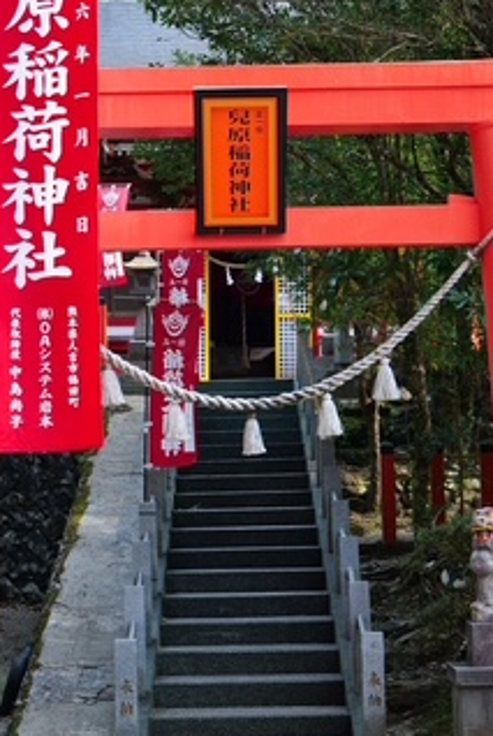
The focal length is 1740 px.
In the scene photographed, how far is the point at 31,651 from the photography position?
1381 cm

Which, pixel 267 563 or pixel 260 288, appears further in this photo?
pixel 260 288

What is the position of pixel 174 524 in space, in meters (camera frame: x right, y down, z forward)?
(-0.65, 1.42, 15.88)

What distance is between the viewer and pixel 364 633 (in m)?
11.7

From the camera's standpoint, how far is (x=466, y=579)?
44.0 feet

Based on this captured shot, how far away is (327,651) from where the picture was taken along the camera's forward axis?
1324 centimetres

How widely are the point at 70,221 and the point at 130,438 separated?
40.6ft

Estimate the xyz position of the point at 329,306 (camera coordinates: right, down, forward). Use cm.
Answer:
(79, -58, 1638)

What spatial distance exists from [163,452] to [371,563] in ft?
8.45

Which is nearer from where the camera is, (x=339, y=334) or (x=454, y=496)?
(x=454, y=496)

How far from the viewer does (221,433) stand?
18.3 metres

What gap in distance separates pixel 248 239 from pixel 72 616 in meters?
6.64

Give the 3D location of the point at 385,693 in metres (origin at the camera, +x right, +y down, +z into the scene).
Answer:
(0.97, 2.28, 12.31)

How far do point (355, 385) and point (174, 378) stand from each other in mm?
5320

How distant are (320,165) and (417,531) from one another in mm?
3588

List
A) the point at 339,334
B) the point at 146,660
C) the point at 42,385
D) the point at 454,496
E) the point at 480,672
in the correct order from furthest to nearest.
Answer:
the point at 339,334 → the point at 454,496 → the point at 146,660 → the point at 480,672 → the point at 42,385

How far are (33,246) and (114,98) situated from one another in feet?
3.76

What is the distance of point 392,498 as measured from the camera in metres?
17.0

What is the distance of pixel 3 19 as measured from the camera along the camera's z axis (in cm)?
795

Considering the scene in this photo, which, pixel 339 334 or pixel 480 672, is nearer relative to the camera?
pixel 480 672

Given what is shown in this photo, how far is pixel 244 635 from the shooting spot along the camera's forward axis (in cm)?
1372

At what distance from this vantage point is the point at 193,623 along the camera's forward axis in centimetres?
1376

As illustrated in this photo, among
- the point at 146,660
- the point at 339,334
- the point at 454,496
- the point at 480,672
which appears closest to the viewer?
the point at 480,672
